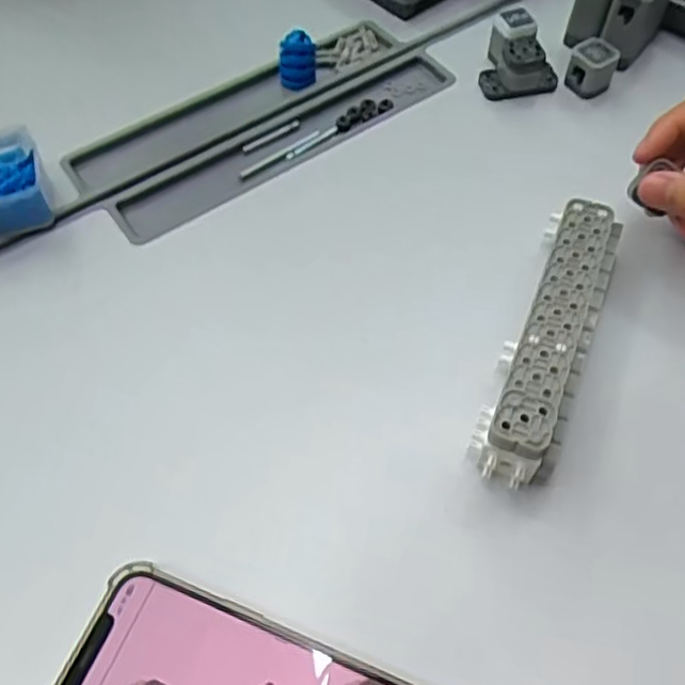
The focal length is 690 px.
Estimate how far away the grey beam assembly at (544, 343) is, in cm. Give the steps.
Edges: (603, 203), (505, 480)
Real span ~ 14.4 cm
Span in the image = sqrt((603 - 505)**2 + (480 - 203)**2) = 294 px
Distance from the camera = focal length * real span / span in the image = 690 * 14.4 / 294 = 33.8 cm
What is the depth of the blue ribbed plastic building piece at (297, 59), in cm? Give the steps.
Edges: (296, 29), (296, 91)
Real span ~ 4.2 cm
Span in the image = 91 - 29 = 62 px
Distance from the camera = focal length * real span / span in the image = 690 * 4.2 / 62 = 46.7 cm
